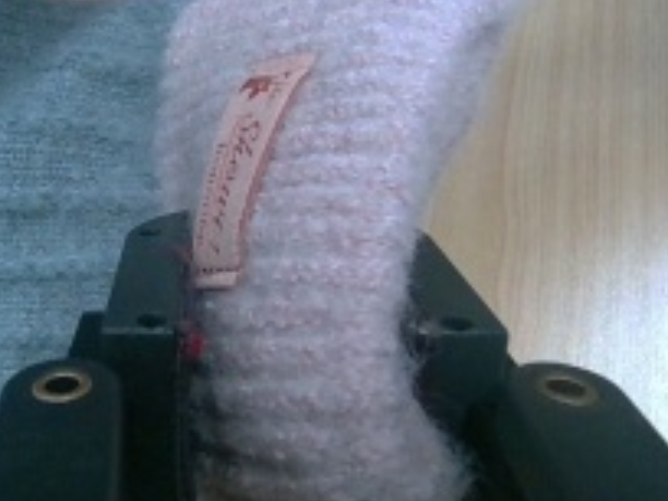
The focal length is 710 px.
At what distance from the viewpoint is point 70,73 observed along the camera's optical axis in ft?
0.383

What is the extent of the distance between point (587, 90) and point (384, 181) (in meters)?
0.192

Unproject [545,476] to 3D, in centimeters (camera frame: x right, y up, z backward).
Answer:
(1.8, -1.9, -6.5)

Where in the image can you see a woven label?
(250, 162)

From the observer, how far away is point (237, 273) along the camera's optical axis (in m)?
0.086

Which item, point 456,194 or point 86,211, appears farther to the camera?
point 456,194

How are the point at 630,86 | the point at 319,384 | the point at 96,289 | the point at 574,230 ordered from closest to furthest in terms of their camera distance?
the point at 319,384 < the point at 96,289 < the point at 574,230 < the point at 630,86

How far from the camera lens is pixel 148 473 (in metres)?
0.073

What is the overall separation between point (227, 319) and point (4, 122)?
0.056 m

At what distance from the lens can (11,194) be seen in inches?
4.12

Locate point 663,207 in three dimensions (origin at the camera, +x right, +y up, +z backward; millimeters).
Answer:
(97, 13, -233)

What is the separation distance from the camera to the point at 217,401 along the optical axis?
8.4 cm

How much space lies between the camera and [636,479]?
0.208 feet

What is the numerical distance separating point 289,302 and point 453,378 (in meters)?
0.019

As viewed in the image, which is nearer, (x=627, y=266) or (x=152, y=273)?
(x=152, y=273)

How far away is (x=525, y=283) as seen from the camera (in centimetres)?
22.7

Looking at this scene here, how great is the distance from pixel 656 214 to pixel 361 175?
0.174m

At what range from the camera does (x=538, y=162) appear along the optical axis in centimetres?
24.5
